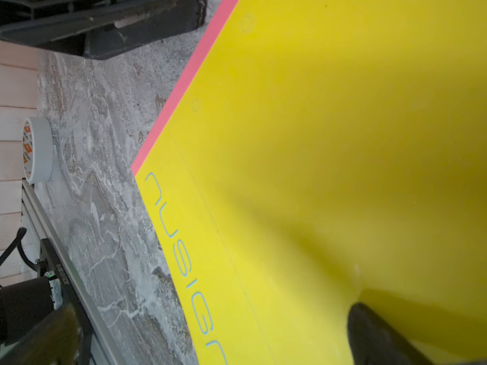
Swinging the camera to the left, is the tape roll lost from view earlier or later than the middle of the current shot? -> later
To bring the tape roll to the middle of the view, should the image content be dragged left or right? -> right
